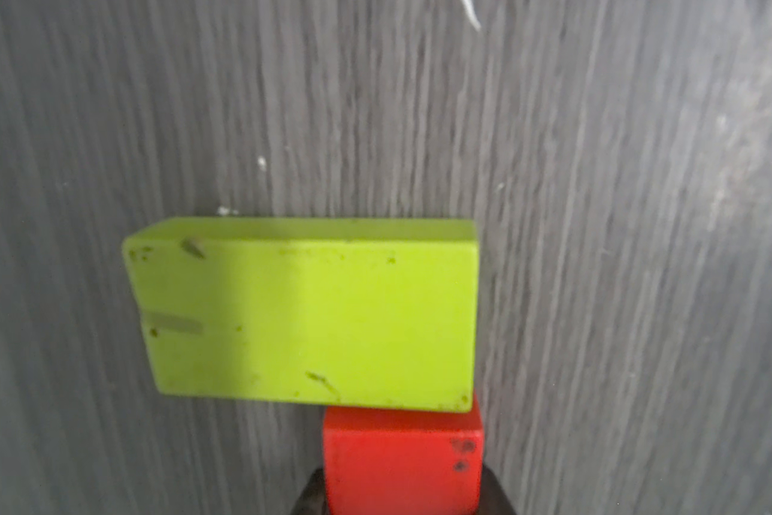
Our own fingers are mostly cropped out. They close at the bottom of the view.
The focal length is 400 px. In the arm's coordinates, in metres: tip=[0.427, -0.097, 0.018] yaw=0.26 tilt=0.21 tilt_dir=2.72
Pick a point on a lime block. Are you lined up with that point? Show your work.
Lime block: at (307, 312)
Where the gripper would land: (395, 494)
Gap right in the picture: about -0.011 m
Gap up in the picture: about 0.051 m
Picture right, in the arm's axes = (cos(yaw), sin(yaw)) = (cos(0.26), sin(0.26)) = (0.966, 0.257)
Picture up, in the arm's axes = (-sin(yaw), cos(yaw)) = (-0.257, 0.966)
Move = gap right * picture right + gap up * picture up = -0.011 * (0.966, 0.257) + 0.051 * (-0.257, 0.966) = (-0.024, 0.046) m
New position = tip + move = (0.427, -0.097) + (-0.024, 0.046) = (0.403, -0.051) m
Length of the move = sqrt((-0.024)^2 + 0.046^2) = 0.052 m
Lined up (within 0.02 m)? 0.052 >= 0.02, so no
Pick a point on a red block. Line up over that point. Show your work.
Red block: at (402, 499)
Where the gripper would land: (395, 494)
Gap right in the picture: about 0.004 m
Gap up in the picture: about 0.014 m
Picture right, in the arm's axes = (cos(yaw), sin(yaw)) = (cos(0.26), sin(0.26)) = (0.966, 0.257)
Picture up, in the arm's axes = (-sin(yaw), cos(yaw)) = (-0.257, 0.966)
Move = gap right * picture right + gap up * picture up = 0.004 * (0.966, 0.257) + 0.014 * (-0.257, 0.966) = (0.000, 0.015) m
New position = tip + move = (0.427, -0.097) + (0.000, 0.015) = (0.427, -0.082) m
Length of the move = sqrt(0.000^2 + 0.015^2) = 0.015 m
Lined up before the move (within 0.02 m)? 0.015 < 0.02, so yes
